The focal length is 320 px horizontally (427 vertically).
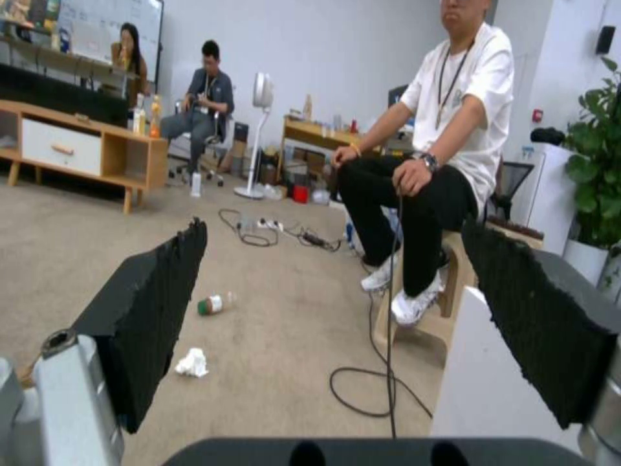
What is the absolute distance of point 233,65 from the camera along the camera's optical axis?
467.0 cm

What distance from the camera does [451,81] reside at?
1256 mm

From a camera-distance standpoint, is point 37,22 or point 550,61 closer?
point 37,22

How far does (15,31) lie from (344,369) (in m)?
3.659

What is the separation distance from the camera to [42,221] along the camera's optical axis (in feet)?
5.232

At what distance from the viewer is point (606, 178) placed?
2.918 metres

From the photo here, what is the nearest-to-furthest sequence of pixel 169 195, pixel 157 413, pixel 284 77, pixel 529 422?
pixel 529 422, pixel 157 413, pixel 169 195, pixel 284 77

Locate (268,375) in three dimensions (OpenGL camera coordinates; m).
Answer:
(-0.144, -0.347, -1.016)

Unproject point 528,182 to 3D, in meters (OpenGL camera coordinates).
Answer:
(2.178, 0.376, -3.177)

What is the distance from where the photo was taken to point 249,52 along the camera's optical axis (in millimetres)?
4668

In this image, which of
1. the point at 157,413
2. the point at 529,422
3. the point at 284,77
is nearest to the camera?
the point at 529,422

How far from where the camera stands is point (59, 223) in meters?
1.628

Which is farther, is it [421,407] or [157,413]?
[421,407]

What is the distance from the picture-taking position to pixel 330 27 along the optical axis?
15.571 feet

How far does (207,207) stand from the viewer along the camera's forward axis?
2.635 m

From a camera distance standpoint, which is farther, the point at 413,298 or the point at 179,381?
the point at 413,298

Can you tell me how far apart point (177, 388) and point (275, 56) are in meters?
4.484

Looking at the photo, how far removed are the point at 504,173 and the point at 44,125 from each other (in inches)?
135.31

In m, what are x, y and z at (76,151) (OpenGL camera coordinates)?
(-1.450, 0.370, -1.913)

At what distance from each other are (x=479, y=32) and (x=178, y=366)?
4.520 feet

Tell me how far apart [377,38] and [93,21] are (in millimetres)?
3977

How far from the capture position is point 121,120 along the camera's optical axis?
2.146 metres

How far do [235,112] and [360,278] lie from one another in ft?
11.426
